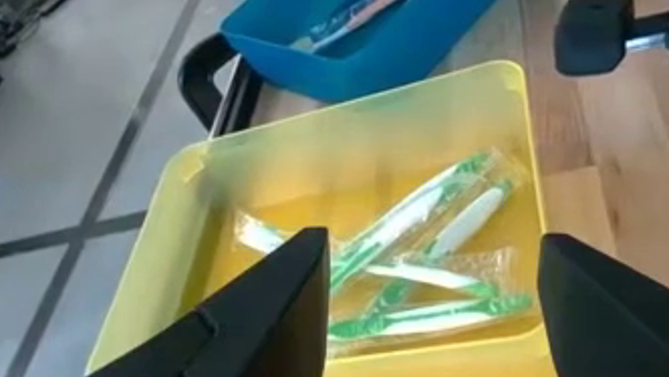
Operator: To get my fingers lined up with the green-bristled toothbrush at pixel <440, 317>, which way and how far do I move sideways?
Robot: 2.2 centimetres to the right
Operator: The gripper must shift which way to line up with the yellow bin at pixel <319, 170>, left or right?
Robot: left
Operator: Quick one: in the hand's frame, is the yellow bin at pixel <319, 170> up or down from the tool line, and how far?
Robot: 11.2 centimetres down
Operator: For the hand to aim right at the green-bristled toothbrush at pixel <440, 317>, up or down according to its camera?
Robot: down
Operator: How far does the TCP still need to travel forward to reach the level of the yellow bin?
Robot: 34.0 centimetres
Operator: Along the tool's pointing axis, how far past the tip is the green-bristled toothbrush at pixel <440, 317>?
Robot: 20.3 centimetres
